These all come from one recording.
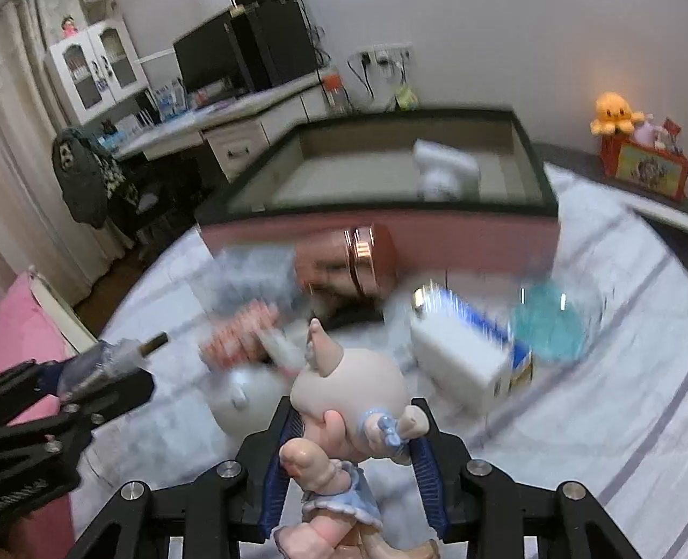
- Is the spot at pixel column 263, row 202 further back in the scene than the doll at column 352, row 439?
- Yep
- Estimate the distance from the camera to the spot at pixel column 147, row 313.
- Its depth is about 27.7cm.
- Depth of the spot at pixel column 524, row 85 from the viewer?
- Somewhere near 94.6cm.
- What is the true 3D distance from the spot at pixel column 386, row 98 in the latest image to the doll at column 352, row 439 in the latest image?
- About 145.0cm apart.
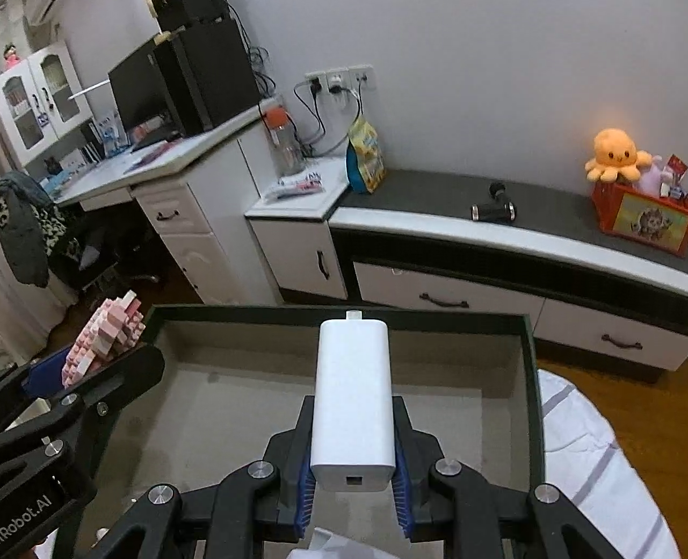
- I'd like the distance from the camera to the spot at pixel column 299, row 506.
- It's roughly 6.3cm from the lens.
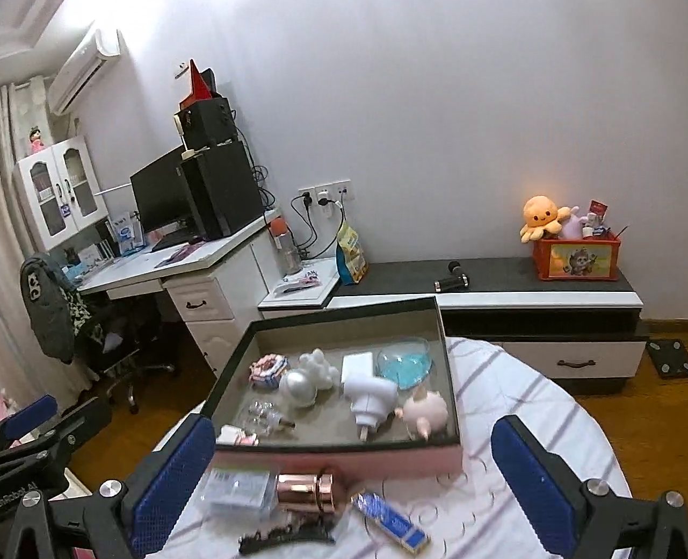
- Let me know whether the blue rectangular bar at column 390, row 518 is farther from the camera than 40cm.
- Nope
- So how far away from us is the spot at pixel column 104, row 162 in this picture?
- It's roughly 177.4cm from the lens.
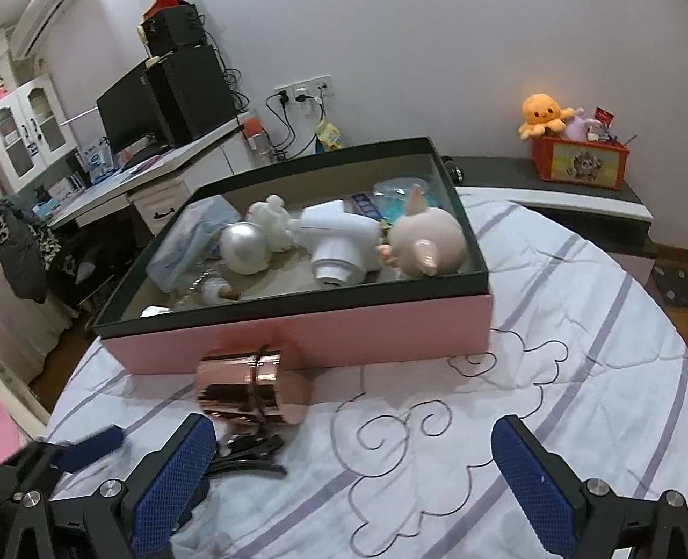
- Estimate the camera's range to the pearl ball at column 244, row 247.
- It's 26.8cm away.
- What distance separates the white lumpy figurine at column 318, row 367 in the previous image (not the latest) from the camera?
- 37.9cm or so.
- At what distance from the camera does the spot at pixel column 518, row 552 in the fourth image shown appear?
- Around 9.1cm.
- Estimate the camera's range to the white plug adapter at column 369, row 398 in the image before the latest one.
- Its depth is about 31.6cm.
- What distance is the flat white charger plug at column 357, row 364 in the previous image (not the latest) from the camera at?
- I'd estimate 39.7cm.
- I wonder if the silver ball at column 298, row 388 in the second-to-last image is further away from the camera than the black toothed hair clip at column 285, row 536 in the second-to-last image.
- Yep
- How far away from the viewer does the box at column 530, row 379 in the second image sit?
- Approximately 14.7cm.
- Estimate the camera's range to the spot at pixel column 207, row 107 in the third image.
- Approximately 114.8cm.
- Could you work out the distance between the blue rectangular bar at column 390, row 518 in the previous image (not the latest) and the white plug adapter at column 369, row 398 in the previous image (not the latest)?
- ~12.3cm
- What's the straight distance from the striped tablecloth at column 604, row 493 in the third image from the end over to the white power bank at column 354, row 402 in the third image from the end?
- 18.2cm
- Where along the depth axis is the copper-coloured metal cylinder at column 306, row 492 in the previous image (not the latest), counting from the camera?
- About 23.7cm from the camera.
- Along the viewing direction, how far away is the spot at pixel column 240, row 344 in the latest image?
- That's 18.8cm.
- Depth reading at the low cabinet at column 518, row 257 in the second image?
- Roughly 75.7cm.
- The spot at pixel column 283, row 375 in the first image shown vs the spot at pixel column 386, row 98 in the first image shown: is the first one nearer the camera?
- Yep
